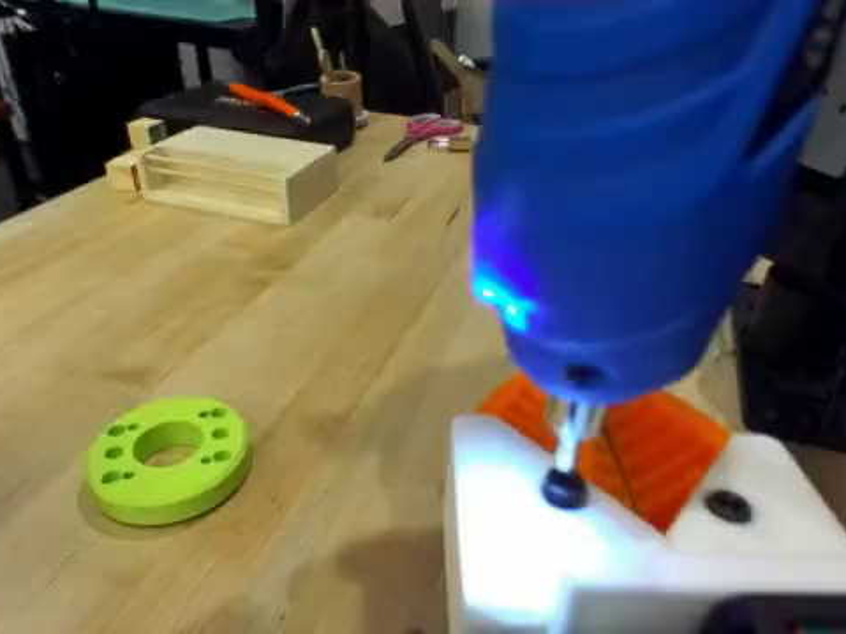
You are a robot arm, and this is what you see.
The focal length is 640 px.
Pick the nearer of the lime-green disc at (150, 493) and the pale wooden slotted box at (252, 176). The lime-green disc
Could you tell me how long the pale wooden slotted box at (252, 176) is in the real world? 211 millimeters
